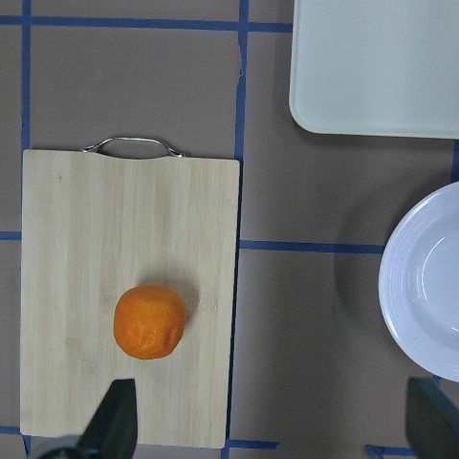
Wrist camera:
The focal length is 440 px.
Operator: Tell me the distance from the camera to the plate at (458, 268).
Robot: 0.494 m.
Operator: How far must the jaws travel forward to reach the level of the orange at (150, 311)?
Robot: 0.267 m.
